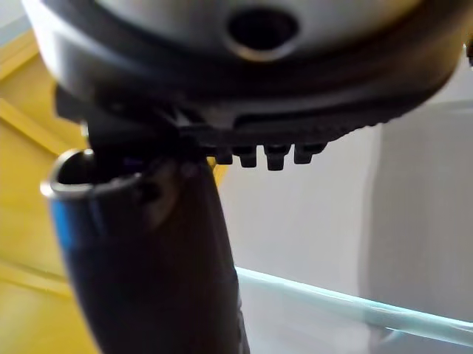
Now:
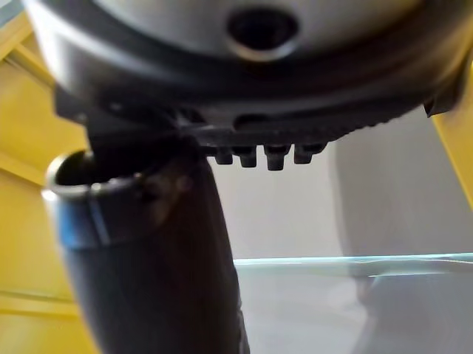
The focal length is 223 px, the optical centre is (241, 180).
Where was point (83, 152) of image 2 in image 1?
on the gripper
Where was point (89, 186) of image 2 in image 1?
on the gripper
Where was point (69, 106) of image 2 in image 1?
on the gripper
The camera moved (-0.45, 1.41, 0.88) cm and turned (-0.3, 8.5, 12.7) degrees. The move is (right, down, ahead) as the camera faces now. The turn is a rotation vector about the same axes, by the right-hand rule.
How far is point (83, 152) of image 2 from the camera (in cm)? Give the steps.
In image 1: it moves with the camera, so can't triangulate
Depth by eye ≈ 5.8 cm
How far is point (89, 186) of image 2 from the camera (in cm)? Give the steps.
In image 1: it moves with the camera, so can't triangulate
Depth by eye ≈ 5.2 cm
